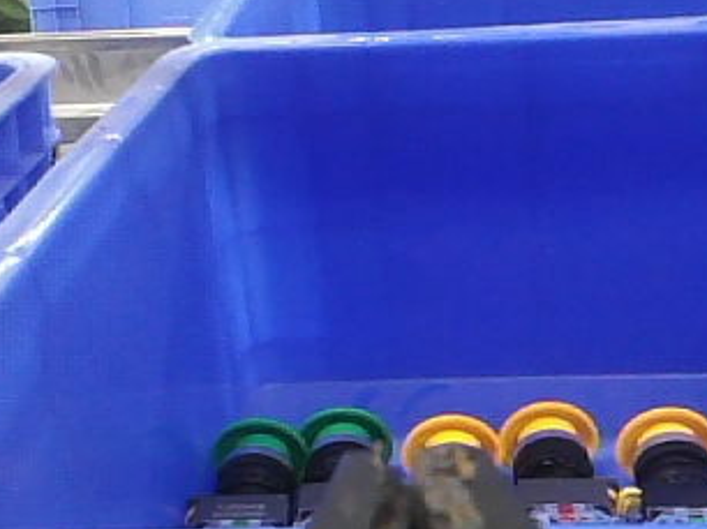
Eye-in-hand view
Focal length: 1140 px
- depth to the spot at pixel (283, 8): 656 mm
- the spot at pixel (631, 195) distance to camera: 465 mm
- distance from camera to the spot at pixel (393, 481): 112 mm
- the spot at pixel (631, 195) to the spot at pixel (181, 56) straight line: 191 mm
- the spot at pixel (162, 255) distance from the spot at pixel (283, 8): 293 mm
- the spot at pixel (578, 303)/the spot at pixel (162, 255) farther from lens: The spot at pixel (578, 303)
